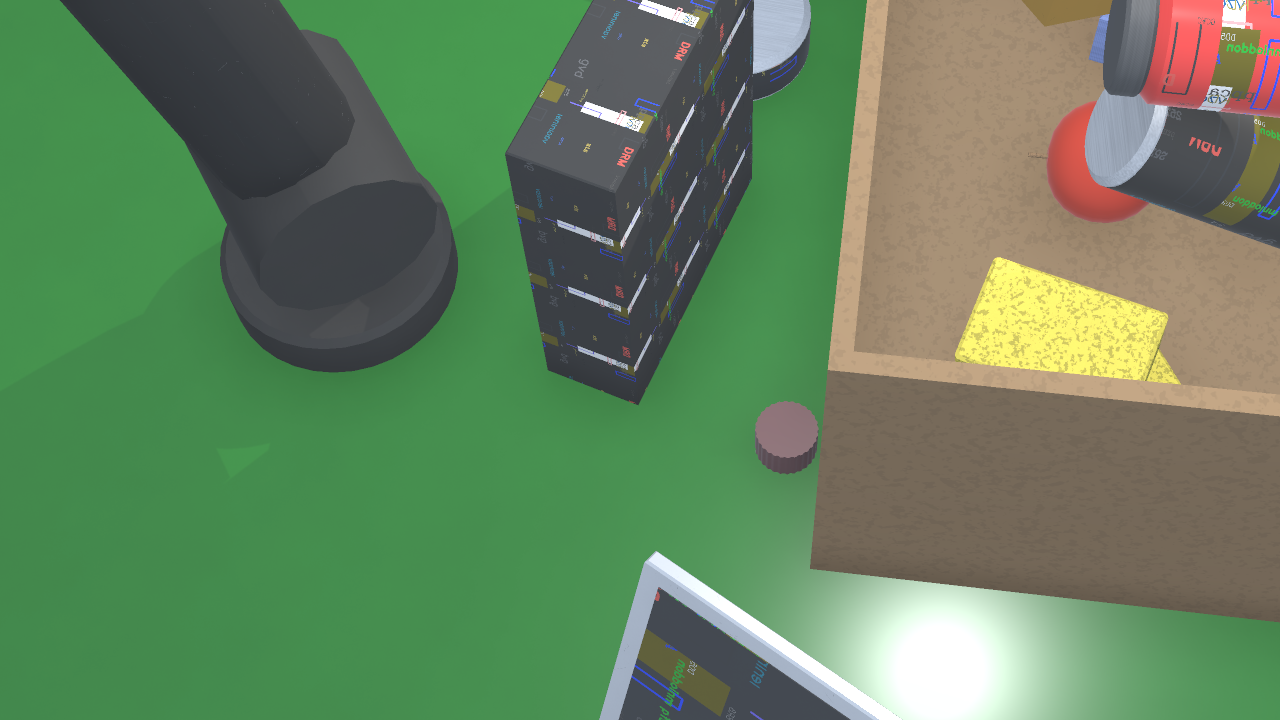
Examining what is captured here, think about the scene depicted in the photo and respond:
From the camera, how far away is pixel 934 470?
2.712 ft

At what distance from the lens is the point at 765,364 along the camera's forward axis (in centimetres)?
100.6

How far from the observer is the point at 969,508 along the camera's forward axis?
857 millimetres

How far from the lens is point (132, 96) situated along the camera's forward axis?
1107 mm

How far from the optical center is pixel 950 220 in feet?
3.406

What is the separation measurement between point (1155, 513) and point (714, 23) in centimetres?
29.7

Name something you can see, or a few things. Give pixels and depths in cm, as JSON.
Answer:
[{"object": "sponge", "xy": [1058, 326], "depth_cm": 92.5}]

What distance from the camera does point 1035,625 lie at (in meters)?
0.932

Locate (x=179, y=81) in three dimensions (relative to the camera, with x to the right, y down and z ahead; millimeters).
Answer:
(-196, -118, 801)

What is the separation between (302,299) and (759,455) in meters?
0.246

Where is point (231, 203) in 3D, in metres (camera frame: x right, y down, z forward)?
(-0.199, -0.076, 0.917)

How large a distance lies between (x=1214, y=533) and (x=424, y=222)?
406 mm

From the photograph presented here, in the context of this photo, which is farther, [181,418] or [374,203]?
[181,418]

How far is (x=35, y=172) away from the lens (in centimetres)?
108.5

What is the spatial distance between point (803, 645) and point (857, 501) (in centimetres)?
10.2

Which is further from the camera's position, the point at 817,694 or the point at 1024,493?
the point at 1024,493

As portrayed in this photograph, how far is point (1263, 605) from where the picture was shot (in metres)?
0.910
